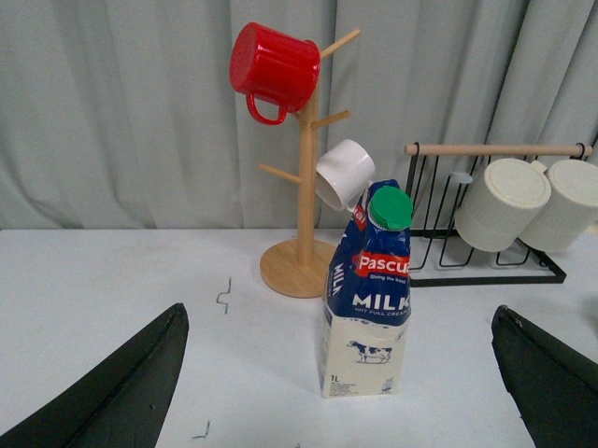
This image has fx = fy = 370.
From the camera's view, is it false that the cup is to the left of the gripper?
yes
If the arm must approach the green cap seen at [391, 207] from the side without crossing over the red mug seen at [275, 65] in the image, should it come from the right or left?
right
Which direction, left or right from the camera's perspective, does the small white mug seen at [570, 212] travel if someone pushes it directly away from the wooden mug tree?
right
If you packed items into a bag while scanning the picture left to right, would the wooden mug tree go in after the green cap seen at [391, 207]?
no
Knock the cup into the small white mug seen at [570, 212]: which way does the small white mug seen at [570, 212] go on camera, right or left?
right
